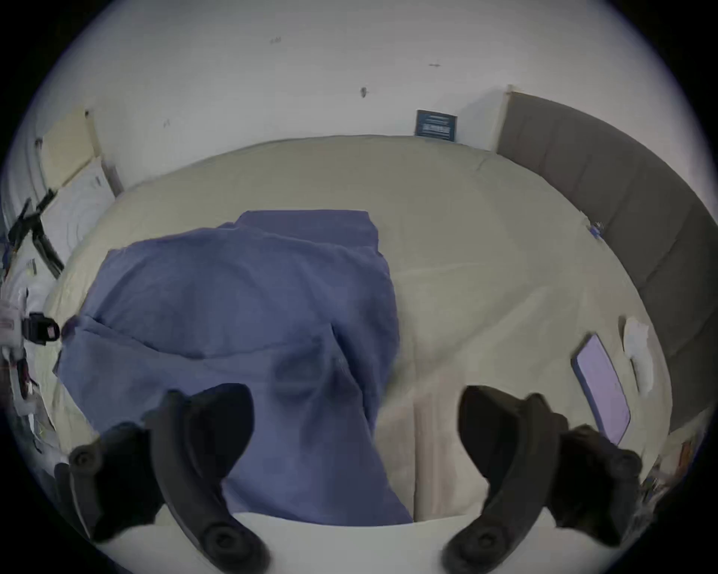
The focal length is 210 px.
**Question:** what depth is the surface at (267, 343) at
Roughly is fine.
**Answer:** 8 inches.

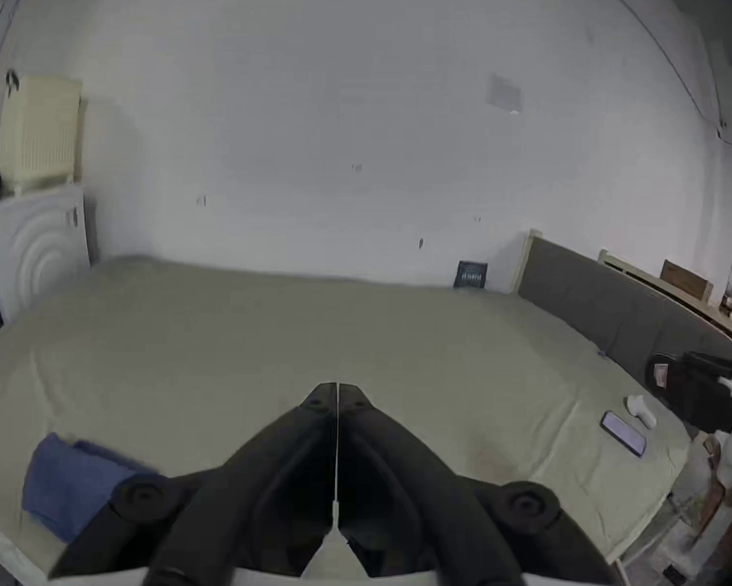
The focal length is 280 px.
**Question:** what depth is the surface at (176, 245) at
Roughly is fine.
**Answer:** 40 inches.

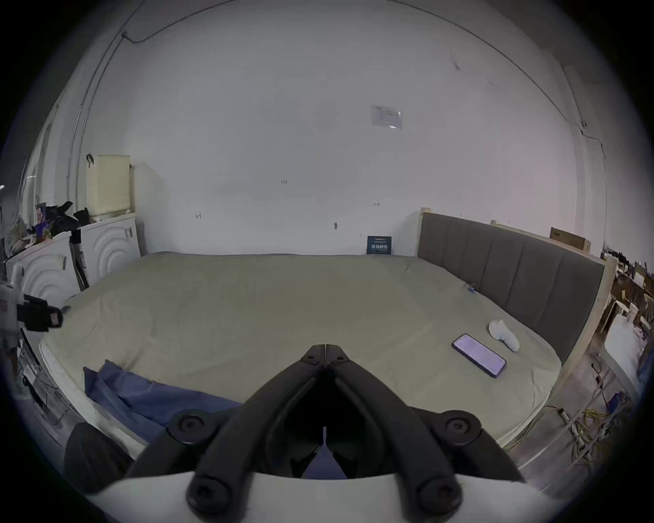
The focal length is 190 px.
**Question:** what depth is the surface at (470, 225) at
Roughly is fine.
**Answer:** 28 inches.

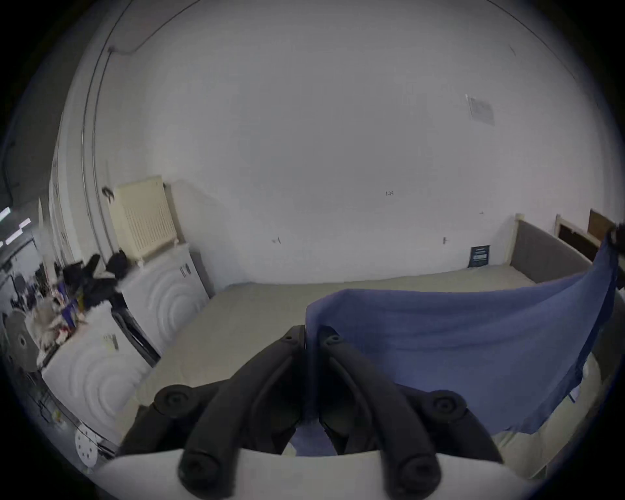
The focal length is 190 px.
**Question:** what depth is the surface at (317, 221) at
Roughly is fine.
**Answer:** 38 inches.

